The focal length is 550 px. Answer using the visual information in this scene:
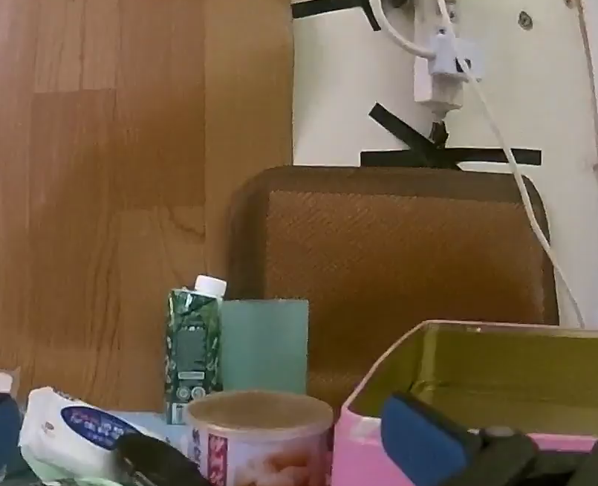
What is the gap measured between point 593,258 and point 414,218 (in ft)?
0.890

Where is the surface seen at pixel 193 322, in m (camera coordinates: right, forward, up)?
(-0.093, 0.480, -0.071)

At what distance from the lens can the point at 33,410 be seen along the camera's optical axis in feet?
0.983

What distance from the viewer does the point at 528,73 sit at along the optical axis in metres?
0.616

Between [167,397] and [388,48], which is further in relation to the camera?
[388,48]

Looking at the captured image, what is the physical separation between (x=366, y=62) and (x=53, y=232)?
0.379 meters

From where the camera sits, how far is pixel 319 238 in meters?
0.545

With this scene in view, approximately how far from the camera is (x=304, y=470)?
0.287 m

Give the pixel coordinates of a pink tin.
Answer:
(576, 443)

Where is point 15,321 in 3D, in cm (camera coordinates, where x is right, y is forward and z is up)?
(-29.4, 51.7, -8.1)

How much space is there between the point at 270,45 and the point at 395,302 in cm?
28.7

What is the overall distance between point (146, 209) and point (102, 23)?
0.205 m

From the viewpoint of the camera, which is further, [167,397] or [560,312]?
[560,312]

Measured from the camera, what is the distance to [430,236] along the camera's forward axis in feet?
1.829

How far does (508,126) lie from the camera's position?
61.0 centimetres

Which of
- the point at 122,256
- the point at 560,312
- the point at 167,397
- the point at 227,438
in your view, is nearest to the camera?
the point at 227,438

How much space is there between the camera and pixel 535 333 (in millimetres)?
488

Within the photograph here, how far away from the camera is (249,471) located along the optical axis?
0.277m
